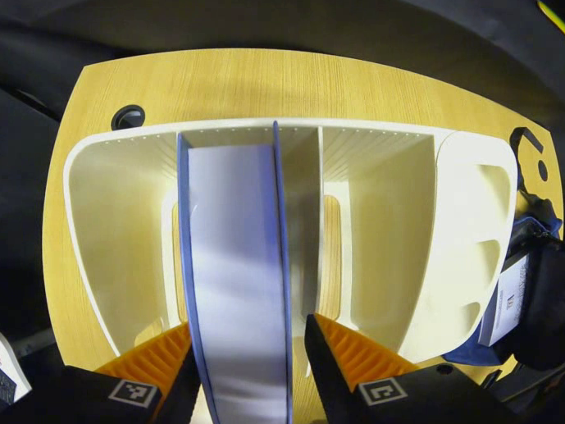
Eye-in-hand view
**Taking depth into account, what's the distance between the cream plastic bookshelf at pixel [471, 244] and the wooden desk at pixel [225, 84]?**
about 354 millimeters

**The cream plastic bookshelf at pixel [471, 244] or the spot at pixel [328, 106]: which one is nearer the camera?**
the cream plastic bookshelf at pixel [471, 244]

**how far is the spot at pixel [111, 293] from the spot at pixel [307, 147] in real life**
about 190 millimeters

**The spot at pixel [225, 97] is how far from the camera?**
about 315 millimeters

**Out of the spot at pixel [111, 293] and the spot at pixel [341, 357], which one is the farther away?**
the spot at pixel [111, 293]

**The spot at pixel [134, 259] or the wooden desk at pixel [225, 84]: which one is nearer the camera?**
the spot at pixel [134, 259]

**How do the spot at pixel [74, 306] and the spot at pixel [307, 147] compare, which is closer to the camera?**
the spot at pixel [307, 147]

